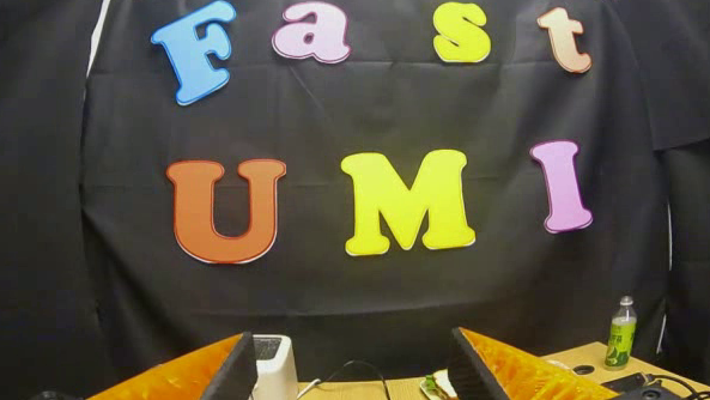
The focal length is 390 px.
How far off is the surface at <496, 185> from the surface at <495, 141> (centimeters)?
Best guess: 13.6 cm.
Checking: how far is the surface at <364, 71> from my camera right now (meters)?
Its depth is about 0.991 m.
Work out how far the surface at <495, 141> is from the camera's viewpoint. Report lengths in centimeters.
Approximately 98.7 cm.
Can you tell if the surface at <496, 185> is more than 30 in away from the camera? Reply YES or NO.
YES
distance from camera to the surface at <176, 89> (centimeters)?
The depth is 94.3 cm.
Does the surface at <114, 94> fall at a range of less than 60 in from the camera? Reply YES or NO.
YES
